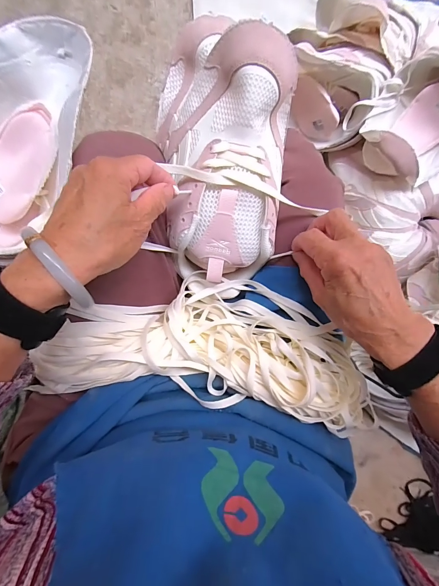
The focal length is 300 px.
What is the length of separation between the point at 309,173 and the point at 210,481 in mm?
307

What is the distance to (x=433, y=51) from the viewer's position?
0.49 m

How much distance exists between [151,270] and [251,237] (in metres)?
0.11

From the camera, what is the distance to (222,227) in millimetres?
290

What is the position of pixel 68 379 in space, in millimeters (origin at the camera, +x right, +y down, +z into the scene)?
(-148, 85, 295)

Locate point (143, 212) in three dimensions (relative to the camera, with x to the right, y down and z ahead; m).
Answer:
(-0.056, -0.059, 0.220)

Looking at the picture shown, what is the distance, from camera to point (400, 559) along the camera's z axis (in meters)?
0.23

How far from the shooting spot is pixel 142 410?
297 millimetres

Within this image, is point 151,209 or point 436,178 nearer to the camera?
point 151,209

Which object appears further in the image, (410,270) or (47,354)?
(410,270)

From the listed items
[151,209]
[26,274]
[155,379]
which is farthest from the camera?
[155,379]

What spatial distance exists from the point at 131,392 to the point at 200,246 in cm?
16.1

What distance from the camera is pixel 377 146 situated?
1.818 feet

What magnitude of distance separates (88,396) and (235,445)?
0.504 feet

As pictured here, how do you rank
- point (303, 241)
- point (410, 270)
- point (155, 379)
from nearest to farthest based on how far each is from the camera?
point (303, 241), point (155, 379), point (410, 270)

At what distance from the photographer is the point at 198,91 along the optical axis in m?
0.28

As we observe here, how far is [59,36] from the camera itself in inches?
10.93

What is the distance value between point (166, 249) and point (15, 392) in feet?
0.58

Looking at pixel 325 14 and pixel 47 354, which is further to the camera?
pixel 325 14

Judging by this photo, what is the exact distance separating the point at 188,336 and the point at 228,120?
21.1cm

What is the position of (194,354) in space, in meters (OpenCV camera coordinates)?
(-0.026, 0.063, 0.306)

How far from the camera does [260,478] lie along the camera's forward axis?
239 millimetres

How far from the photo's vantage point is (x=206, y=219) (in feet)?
0.94
